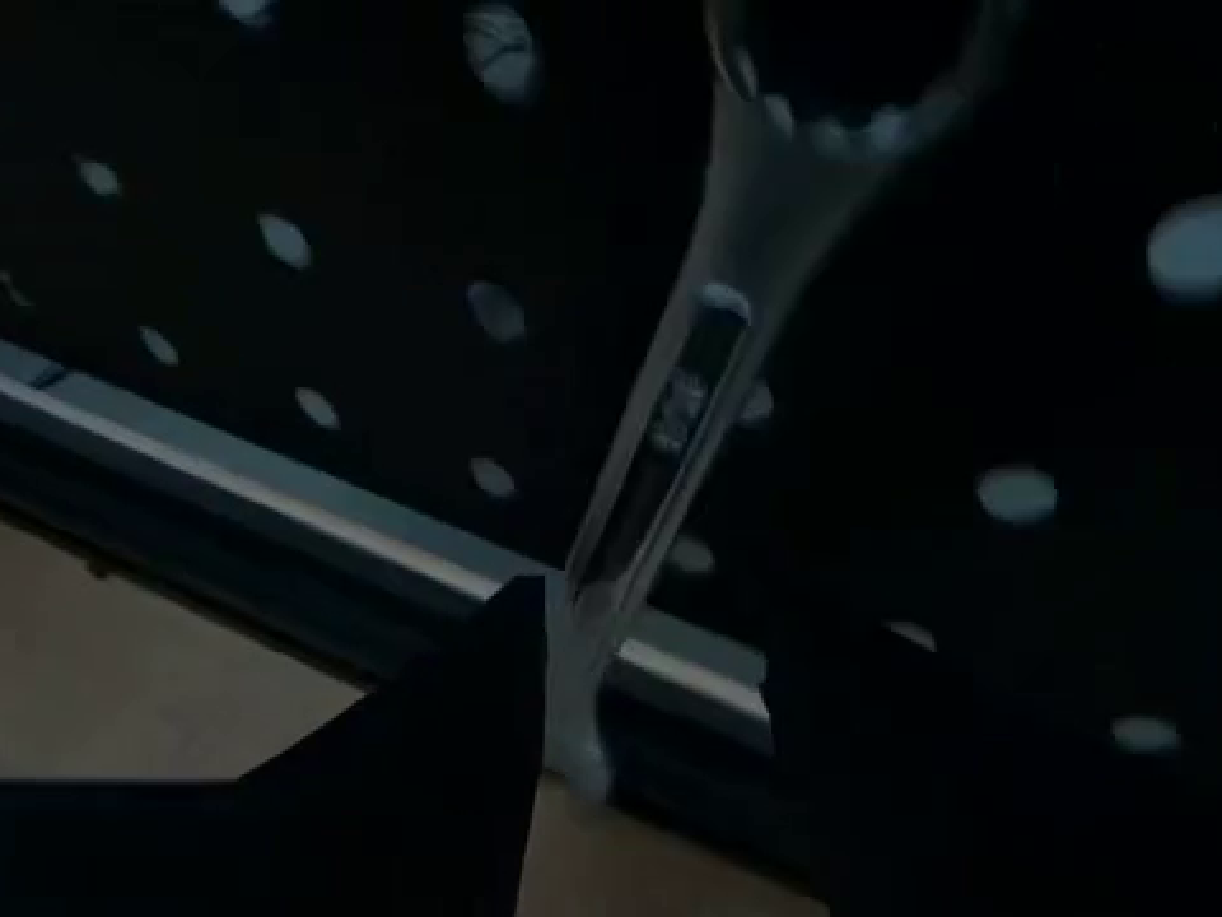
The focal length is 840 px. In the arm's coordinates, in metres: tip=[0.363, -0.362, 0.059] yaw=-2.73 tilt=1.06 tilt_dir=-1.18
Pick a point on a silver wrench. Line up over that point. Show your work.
Silver wrench: at (670, 436)
Going straight down, the gripper lands at: (622, 744)
Gap right in the picture: about 0.002 m
Gap up in the picture: about 0.017 m
Picture right, in the arm's axes = (cos(yaw), sin(yaw)) = (cos(-2.73), sin(-2.73)) = (-0.916, -0.400)
Picture up, in the arm's axes = (-sin(yaw), cos(yaw)) = (0.400, -0.916)
Move = gap right * picture right + gap up * picture up = 0.002 * (-0.916, -0.400) + 0.017 * (0.400, -0.916) = (0.005, -0.016) m
Goal = tip + move = (0.363, -0.362) + (0.005, -0.016) = (0.368, -0.378) m
Distance to move = sqrt(0.005^2 + (-0.016)^2) = 0.017 m
Lined up to begin with (within 0.02 m)? 0.017 < 0.02, so yes
